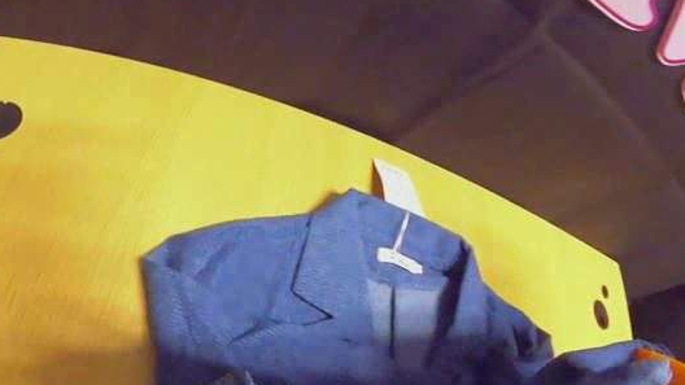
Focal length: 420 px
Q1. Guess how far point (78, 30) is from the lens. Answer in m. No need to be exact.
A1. about 0.37 meters

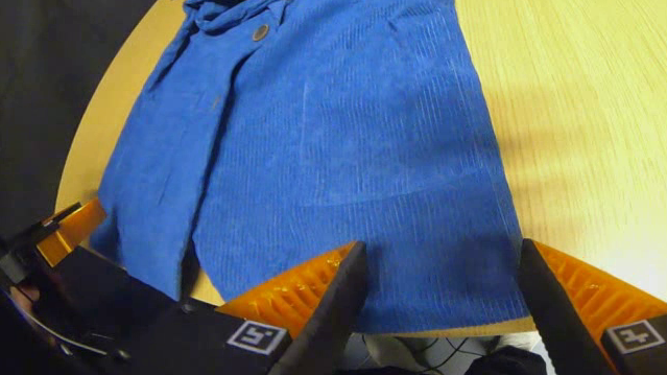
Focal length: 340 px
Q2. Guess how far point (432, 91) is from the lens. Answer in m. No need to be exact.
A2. about 0.20 meters

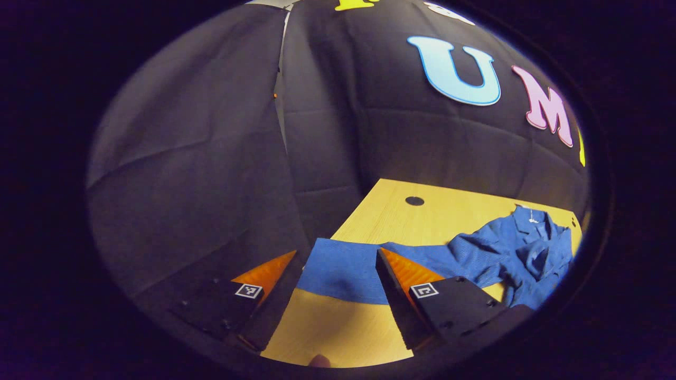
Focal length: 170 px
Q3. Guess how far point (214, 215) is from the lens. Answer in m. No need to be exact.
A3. about 0.43 meters

